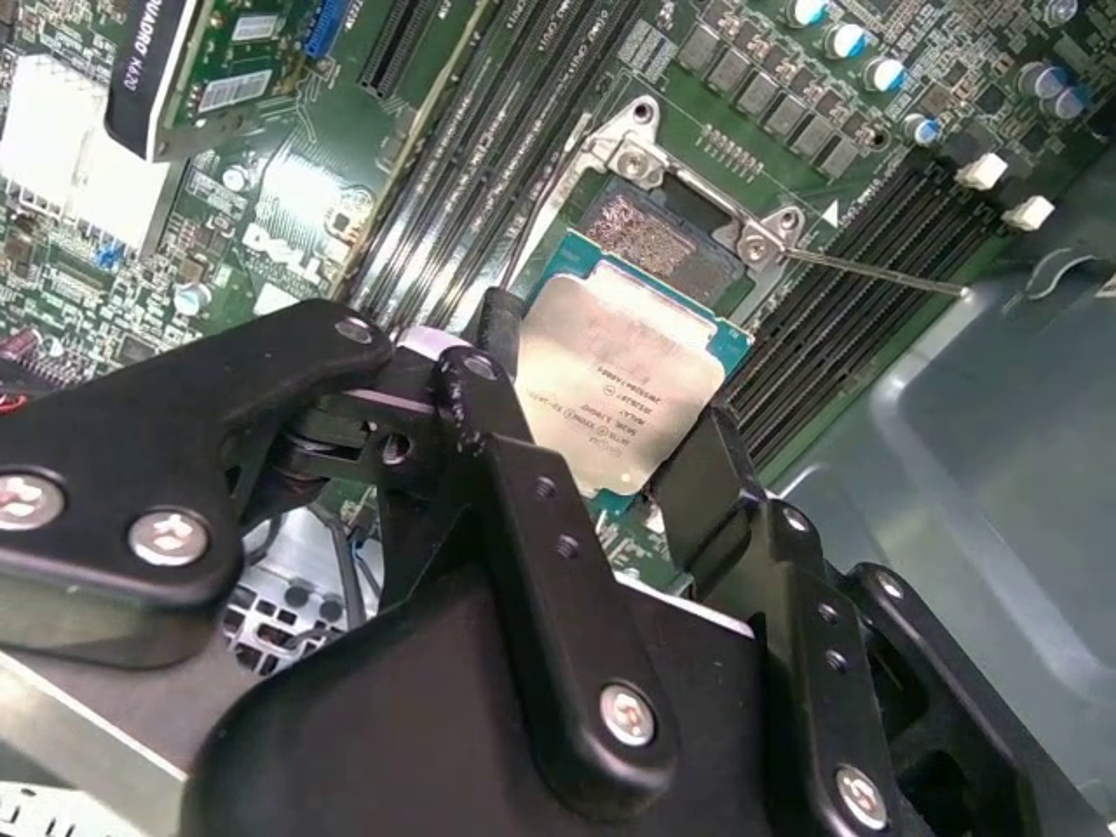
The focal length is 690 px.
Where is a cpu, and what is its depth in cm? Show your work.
Location: (630, 386)
Opposite edges: (521, 325), (691, 428)
Apparent span = sqrt((691 - 521)^2 + (428 - 325)^2) = 199 px
True span ≈ 4.2 cm
Depth = focal length * true span / apparent span = 690 * 4.2 / 199 = 14.6 cm
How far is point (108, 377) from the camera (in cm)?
7.2
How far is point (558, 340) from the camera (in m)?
0.138
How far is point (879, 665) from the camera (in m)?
0.106
